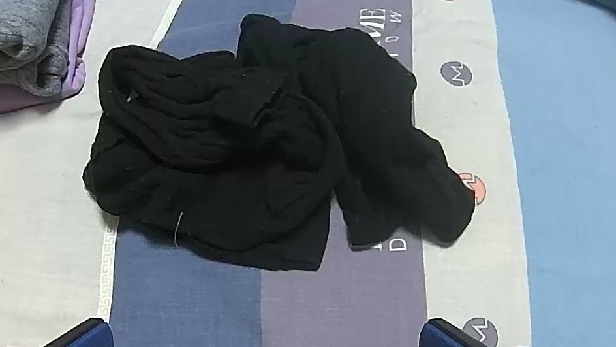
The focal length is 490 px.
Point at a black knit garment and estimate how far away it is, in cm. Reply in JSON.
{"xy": [229, 154], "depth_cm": 47.8}
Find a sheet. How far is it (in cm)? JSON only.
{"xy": [592, 249], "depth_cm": 50.7}
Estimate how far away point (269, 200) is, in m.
0.485
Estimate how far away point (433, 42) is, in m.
0.610
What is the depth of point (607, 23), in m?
0.642
